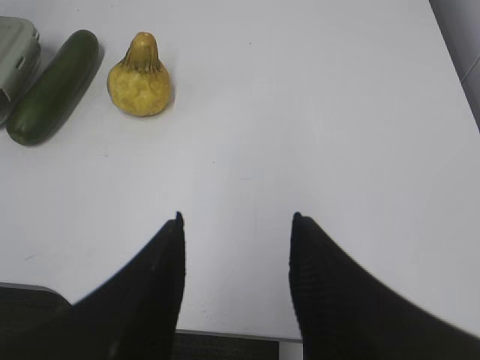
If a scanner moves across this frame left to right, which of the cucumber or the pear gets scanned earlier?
the cucumber
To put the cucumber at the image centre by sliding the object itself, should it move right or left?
right
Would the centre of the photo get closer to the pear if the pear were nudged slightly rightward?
yes
